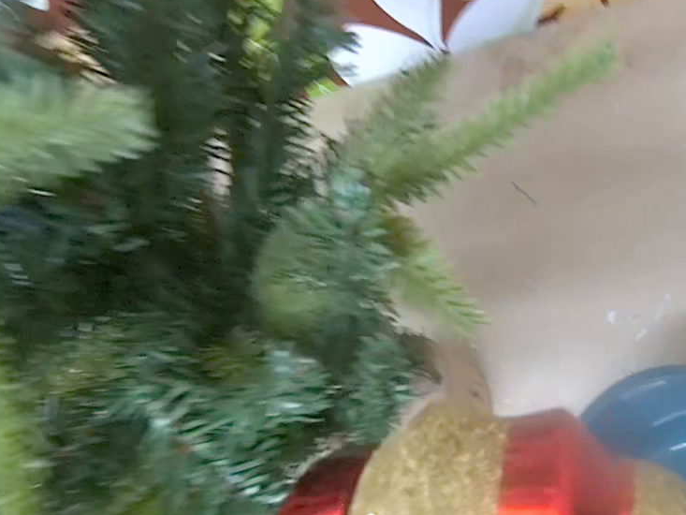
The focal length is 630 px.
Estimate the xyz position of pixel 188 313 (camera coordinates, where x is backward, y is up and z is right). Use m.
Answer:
(-0.227, -0.019, -0.049)

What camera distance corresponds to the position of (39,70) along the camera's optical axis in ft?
0.554

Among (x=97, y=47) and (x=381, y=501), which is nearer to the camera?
(x=381, y=501)

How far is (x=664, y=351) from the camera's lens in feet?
1.040

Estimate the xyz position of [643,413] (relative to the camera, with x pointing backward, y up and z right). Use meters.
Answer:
(-0.266, -0.066, 0.140)

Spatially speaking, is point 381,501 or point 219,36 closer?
point 381,501

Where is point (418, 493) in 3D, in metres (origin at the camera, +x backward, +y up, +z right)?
(-0.068, -0.025, 0.009)

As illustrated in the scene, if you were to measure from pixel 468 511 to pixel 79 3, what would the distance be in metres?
0.177

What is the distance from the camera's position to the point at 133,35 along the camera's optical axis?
20.6cm

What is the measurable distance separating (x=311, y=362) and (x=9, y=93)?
0.283ft

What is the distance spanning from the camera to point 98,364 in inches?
8.08

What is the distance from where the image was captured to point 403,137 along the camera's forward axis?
0.233m

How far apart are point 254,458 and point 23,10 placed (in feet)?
0.387

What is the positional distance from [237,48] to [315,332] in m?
0.090

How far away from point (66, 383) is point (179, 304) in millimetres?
41

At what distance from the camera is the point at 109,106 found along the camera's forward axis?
0.140m

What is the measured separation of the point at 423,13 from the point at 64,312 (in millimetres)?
432

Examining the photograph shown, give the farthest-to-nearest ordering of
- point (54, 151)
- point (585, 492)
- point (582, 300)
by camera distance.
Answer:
point (582, 300) > point (54, 151) > point (585, 492)

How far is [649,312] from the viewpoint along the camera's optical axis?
334 millimetres

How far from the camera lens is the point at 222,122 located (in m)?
0.234

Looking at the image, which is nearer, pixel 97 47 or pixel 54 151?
pixel 54 151

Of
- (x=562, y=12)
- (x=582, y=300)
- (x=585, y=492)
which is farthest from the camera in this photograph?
(x=562, y=12)

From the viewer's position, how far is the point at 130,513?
210 mm
